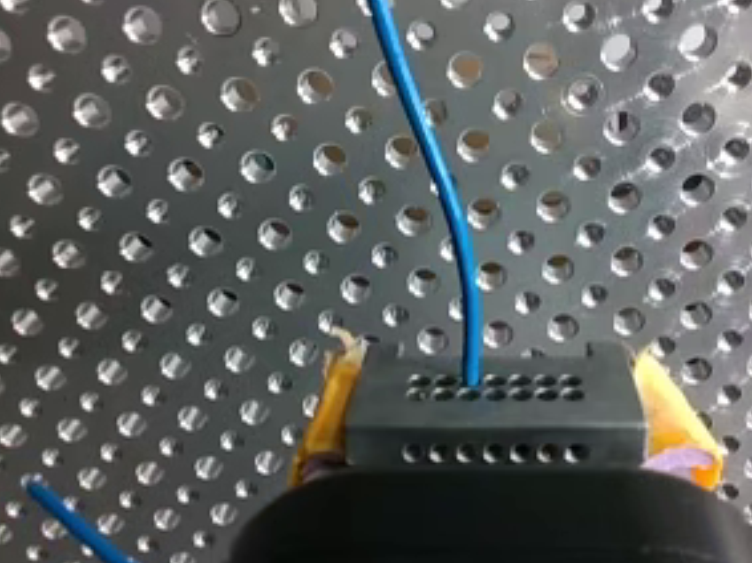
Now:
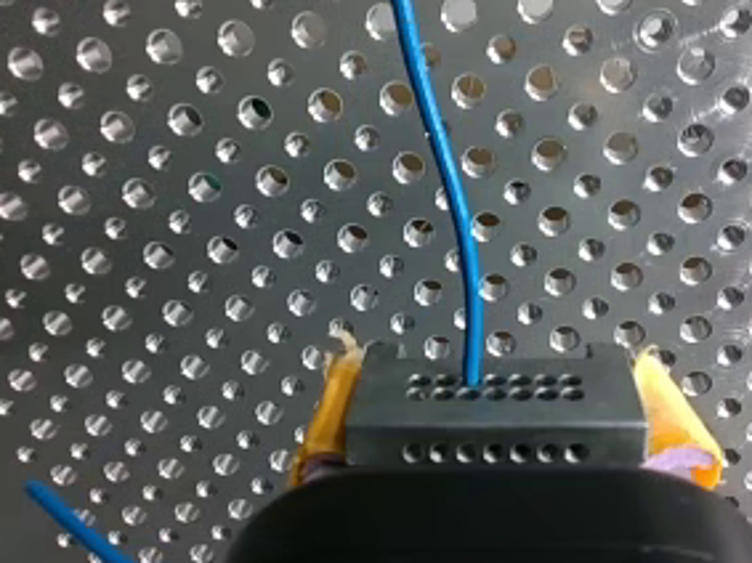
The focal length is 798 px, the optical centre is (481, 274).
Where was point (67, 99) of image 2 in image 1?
[37, 82]
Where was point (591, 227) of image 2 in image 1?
[590, 211]
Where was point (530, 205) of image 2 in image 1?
[528, 190]
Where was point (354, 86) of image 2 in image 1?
[345, 65]
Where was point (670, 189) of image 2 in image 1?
[671, 171]
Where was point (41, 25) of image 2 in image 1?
[8, 2]
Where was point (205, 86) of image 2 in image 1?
[186, 67]
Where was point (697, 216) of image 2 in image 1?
[698, 198]
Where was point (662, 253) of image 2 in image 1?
[663, 237]
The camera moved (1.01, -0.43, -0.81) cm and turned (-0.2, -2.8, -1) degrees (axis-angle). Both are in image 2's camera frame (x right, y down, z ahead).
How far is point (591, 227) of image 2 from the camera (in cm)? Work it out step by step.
Same point in image 1: (590, 211)
Lens distortion: small
Corrected for the turn = (590, 211) rotated by (0.2, 2.8, 1) degrees = (631, 210)
Disparity in x = 631 - 591 = 40 px
Pixels from centre = 631 - 481 = 150 px
Depth = (focal length · move right - pixels from centre · move ahead) / disparity = (798 · 1.01 - 150 · (-0.81)) / 40 = (805.98 - (-121.5)) / 40 = 927.48 / 40 = 23.2 cm
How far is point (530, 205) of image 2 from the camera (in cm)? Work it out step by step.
Same point in image 1: (528, 190)
Lens distortion: small
Corrected for the turn = (528, 190) rotated by (0.2, 2.8, 1) degrees = (569, 188)
Disparity in x = 569 - 530 = 39 px
Pixels from centre = 569 - 481 = 88 px
Depth = (focal length · move right - pixels from centre · move ahead) / disparity = (798 · 1.01 - 88 · (-0.81)) / 39 = (805.98 - (-71.28)) / 39 = 877.26 / 39 = 22.5 cm
